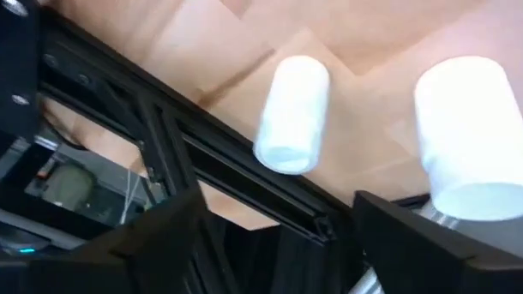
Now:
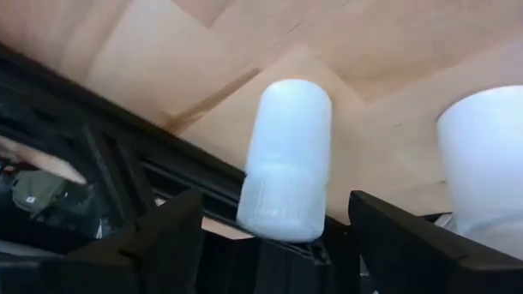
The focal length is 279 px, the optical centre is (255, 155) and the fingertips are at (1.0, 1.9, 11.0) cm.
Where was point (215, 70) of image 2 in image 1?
[241, 51]
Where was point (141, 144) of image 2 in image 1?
[182, 116]
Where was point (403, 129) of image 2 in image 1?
[388, 100]
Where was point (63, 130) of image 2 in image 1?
[124, 100]
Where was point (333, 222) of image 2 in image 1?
[336, 201]
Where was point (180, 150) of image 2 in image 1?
[210, 123]
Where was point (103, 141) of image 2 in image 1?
[153, 110]
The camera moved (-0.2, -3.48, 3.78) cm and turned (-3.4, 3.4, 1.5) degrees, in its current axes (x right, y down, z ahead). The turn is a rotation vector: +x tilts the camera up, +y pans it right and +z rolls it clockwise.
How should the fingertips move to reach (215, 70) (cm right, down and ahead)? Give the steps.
Match in image 1: (241, 51)
Lens distortion: small
Without the rotation = (241, 51) rotated by (3.4, -3.4, -1.5) degrees = (221, 32)
Shift in y = 32 - 70 = -38 px
Pixels from centre = 32 - 155 = -123 px
Depth = (focal length * move down - pixels from centre * move ahead) / shift = (279 * (-3.48) - (-123) * 3.78) / (-38) = (-970.92 - (-464.94)) / (-38) = -505.98 / (-38) = 13.3 cm
Right of the camera = (x - centre x) * depth / focal length = (215 - 255) * 13.3 / 279 = -1.9 cm
Down from the camera = (y - centre y) * depth / focal length = (70 - 155) * 13.3 / 279 = -4.1 cm
Offset = (right, down, depth) - fingertips = (-1.9, -4.1, 13.3) - (1.0, 1.9, 11.0) = (-2.9, -6.0, 2.3) cm
Would the fingertips close on that exact spot? no
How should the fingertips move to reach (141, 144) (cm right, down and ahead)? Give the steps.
Match in image 1: (182, 116)
Lens distortion: small
Without the rotation = (182, 116) rotated by (3.4, -3.4, -1.5) degrees = (162, 100)
Shift in y = 100 - 144 = -44 px
Pixels from centre = 100 - 155 = -55 px
Depth = (focal length * move down - pixels from centre * move ahead) / shift = (279 * (-3.48) - (-55) * 3.78) / (-44) = (-970.92 - (-207.9)) / (-44) = -763.02 / (-44) = 17.3 cm
Right of the camera = (x - centre x) * depth / focal length = (141 - 255) * 17.3 / 279 = -7.1 cm
Down from the camera = (y - centre y) * depth / focal length = (144 - 155) * 17.3 / 279 = -0.7 cm
Offset = (right, down, depth) - fingertips = (-7.1, -0.7, 17.3) - (1.0, 1.9, 11.0) = (-8.1, -2.6, 6.3) cm
Would the fingertips close on that exact spot? no
